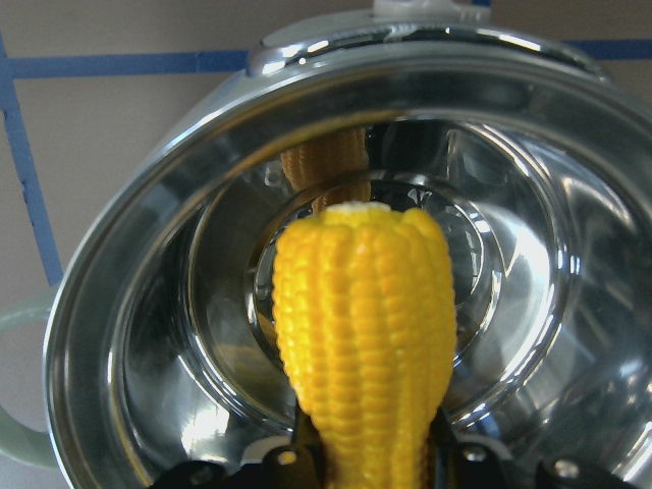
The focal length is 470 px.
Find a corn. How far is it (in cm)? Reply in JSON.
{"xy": [365, 305], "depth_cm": 12.1}
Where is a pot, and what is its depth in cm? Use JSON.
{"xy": [535, 249], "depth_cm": 23.3}
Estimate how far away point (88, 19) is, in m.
0.226
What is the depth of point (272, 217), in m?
0.226
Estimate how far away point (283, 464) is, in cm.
11.3
